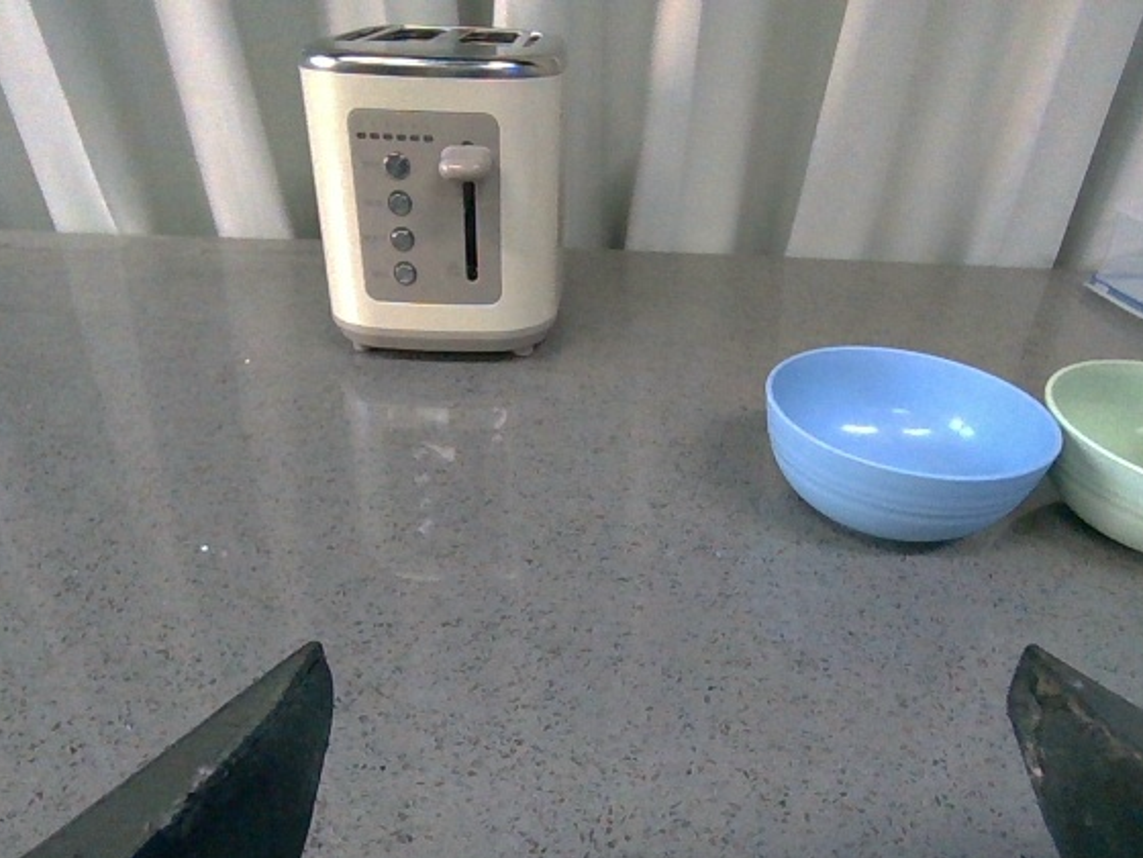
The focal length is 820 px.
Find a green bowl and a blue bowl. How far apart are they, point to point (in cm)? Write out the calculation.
Green bowl: at (1133, 489), depth: about 35.4 cm
Blue bowl: at (911, 448), depth: about 43.2 cm
Difference across the image: about 7.1 cm
Depth difference = 43.2 - 35.4 = 7.8 cm
Straight-line distance = sqrt(difference across the image^2 + depth difference^2) = sqrt(7.1^2 + 7.8^2) = 10.5 cm
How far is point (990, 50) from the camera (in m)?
0.693
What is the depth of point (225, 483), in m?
0.410
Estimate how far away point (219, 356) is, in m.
0.544
